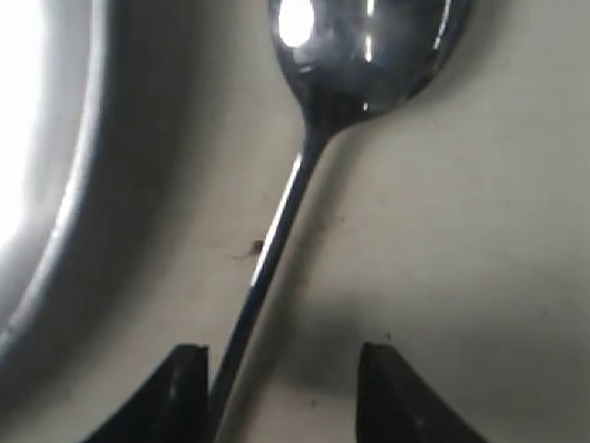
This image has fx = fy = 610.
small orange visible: No.
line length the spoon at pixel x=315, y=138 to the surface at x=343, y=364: 2 inches.
